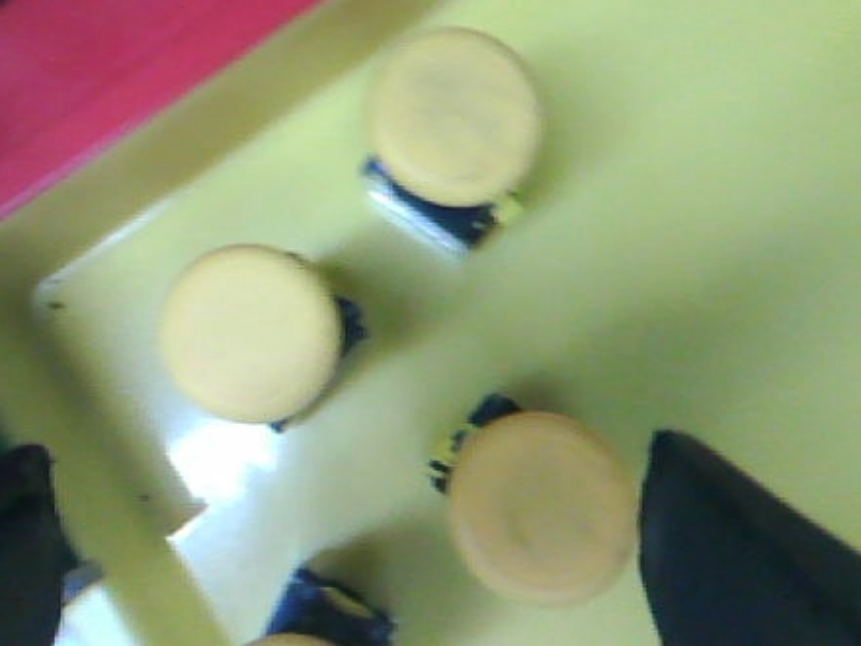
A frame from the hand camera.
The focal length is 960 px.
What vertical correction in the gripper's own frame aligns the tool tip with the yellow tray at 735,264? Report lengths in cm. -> 3 centimetres down.
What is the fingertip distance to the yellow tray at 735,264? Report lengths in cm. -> 19 centimetres.
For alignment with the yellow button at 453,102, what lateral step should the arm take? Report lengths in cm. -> 2 centimetres right.
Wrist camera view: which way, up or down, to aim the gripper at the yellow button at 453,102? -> Up.
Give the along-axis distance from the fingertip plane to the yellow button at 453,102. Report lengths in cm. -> 11 centimetres.
